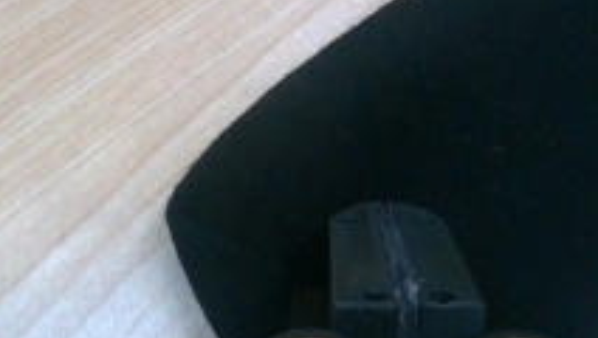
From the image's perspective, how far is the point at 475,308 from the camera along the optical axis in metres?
0.074

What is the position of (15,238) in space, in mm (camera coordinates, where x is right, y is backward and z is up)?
(-55, -120, -14)

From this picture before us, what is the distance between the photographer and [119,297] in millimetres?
113

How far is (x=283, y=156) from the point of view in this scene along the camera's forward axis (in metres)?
0.105

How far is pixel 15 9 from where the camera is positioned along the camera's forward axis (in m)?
0.150

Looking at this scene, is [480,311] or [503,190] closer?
[480,311]

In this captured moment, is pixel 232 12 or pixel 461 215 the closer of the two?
pixel 461 215

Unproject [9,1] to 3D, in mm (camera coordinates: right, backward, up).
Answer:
(-67, -151, 39)

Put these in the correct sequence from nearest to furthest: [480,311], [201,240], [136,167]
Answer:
[480,311], [201,240], [136,167]

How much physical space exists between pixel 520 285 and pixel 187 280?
0.176 feet

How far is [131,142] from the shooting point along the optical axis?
130mm

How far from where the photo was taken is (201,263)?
9.8cm

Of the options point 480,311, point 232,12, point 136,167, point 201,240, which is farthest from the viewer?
point 232,12

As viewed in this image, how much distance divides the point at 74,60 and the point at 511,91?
9.6 centimetres

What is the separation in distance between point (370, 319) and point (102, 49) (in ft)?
0.320

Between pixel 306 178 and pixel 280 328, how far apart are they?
0.026 meters

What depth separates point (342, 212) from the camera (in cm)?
10.0

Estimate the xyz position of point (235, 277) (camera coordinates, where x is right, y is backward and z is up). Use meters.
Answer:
(-0.010, -0.095, -0.017)

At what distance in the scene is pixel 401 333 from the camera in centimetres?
7.4

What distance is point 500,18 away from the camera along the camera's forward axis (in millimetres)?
140

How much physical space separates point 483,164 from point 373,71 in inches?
1.47

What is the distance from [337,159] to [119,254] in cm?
4.6

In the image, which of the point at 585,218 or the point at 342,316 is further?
the point at 585,218
